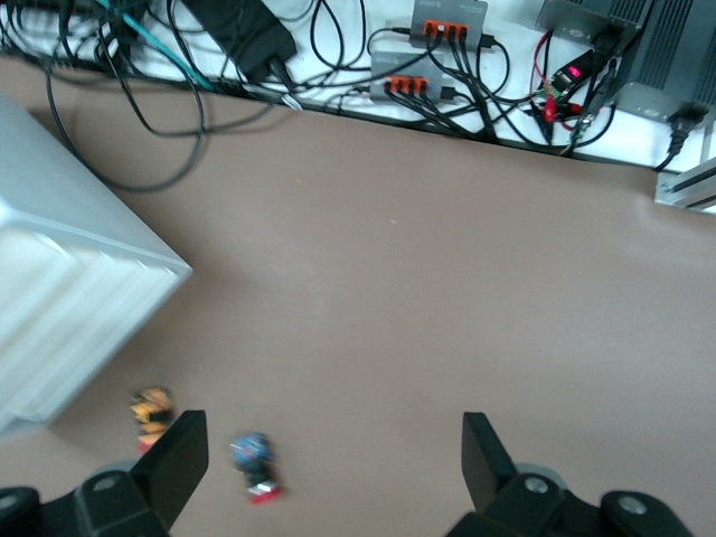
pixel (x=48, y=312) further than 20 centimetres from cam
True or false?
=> True.
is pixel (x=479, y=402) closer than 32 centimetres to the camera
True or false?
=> False.
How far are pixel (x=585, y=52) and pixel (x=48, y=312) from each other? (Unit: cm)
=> 71.7
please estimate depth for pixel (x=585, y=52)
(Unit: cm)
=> 58.2
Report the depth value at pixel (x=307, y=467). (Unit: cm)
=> 54.1
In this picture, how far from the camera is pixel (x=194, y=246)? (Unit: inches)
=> 22.9
